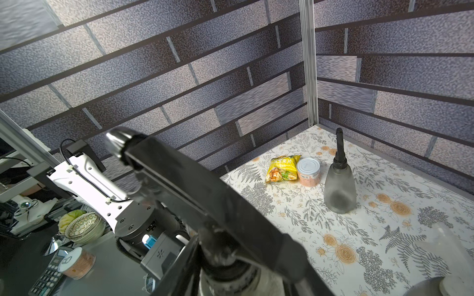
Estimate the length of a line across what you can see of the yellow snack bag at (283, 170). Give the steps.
Actual size ≈ 9.0 cm
Endpoints: (282, 156), (284, 179)
Size in pixels = √((284 − 282)² + (179 − 156)²) = 23 px
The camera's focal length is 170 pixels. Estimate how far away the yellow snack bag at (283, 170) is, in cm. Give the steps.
Depth = focal length × actual size ÷ size in pixels = 170 × 9.0 ÷ 23 = 66.5 cm
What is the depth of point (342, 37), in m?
0.570
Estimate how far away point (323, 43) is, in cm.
64.2
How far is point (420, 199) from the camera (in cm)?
44.0
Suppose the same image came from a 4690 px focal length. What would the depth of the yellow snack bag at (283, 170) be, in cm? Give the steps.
Depth = focal length × actual size ÷ size in pixels = 4690 × 9.0 ÷ 23 = 1835.2 cm
